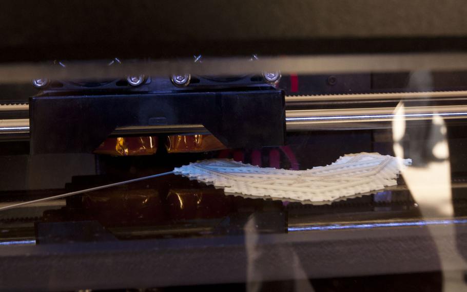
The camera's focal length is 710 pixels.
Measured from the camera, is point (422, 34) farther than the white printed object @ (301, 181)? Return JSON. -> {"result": false}
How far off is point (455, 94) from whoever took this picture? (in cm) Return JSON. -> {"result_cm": 29}
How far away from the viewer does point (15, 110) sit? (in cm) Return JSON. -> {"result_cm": 28}
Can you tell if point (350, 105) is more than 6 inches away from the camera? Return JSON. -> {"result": true}
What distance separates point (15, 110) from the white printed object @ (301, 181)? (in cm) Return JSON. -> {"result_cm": 12}
